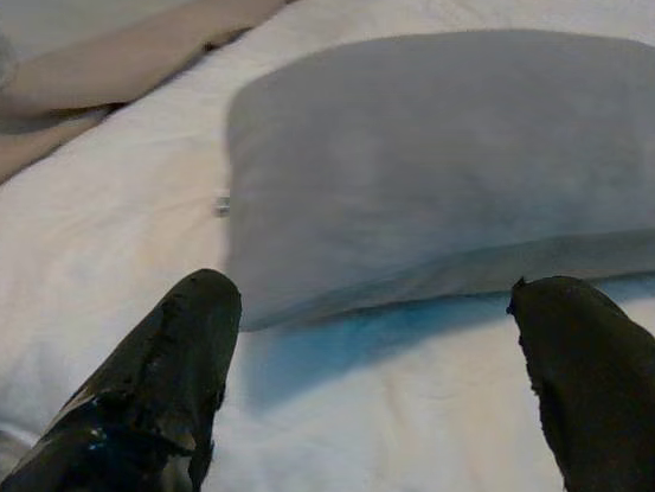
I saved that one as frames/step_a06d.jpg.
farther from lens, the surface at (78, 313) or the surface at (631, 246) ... the surface at (78, 313)
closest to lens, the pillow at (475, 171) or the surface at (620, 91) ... the pillow at (475, 171)
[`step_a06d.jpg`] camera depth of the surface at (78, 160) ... 49.2cm
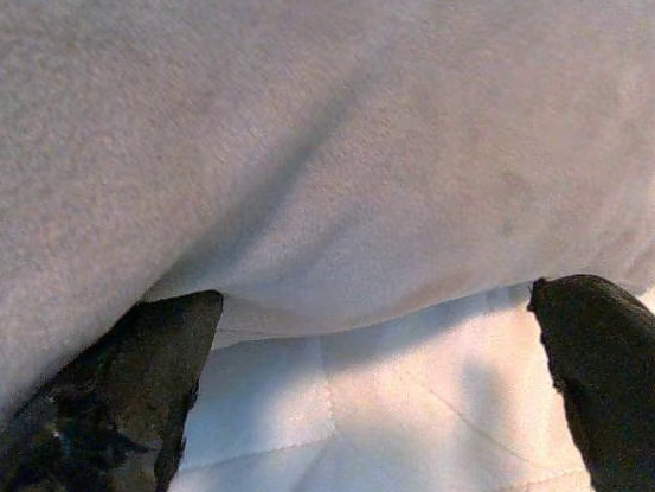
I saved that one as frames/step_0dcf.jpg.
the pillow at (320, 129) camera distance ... 7.7cm
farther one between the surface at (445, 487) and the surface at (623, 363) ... the surface at (445, 487)
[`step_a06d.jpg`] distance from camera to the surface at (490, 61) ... 31.0cm
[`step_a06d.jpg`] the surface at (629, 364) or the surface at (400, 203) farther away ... the surface at (400, 203)
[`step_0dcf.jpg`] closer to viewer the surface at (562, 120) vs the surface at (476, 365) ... the surface at (562, 120)
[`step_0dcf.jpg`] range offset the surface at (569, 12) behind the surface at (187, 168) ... 3.6cm
